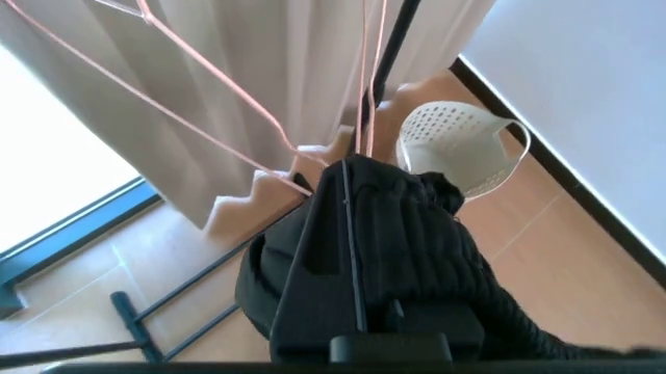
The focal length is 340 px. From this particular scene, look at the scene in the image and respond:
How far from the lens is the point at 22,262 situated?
43.97 inches

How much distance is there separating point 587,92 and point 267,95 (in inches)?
43.34

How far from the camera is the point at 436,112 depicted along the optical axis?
1277 mm

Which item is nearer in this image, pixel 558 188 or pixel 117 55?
pixel 117 55

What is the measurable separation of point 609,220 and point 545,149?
387 mm

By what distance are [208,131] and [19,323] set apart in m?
0.965

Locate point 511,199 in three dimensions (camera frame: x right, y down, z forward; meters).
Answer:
(0.778, 0.063, 1.431)

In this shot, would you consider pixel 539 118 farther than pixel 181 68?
Yes

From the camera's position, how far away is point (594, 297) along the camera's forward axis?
1.317 m

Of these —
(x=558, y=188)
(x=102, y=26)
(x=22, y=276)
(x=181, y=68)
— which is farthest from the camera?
(x=558, y=188)

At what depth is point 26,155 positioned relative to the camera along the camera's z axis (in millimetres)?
865

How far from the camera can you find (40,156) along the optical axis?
2.929ft

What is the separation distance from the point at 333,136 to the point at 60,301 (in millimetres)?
1105

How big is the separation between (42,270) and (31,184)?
0.377m

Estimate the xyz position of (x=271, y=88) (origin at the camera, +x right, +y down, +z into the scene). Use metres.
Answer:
(-0.137, -0.231, 0.812)

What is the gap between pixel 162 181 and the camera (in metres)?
0.819

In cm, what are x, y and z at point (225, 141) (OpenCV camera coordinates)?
(-26.6, -11.3, 87.8)

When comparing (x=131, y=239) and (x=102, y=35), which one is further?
(x=131, y=239)

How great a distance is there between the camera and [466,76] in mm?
1574

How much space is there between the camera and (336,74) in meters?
0.957

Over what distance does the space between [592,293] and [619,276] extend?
0.154 meters

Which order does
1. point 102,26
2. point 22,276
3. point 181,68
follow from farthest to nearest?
point 22,276 > point 181,68 > point 102,26

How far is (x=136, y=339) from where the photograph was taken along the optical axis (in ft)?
3.560
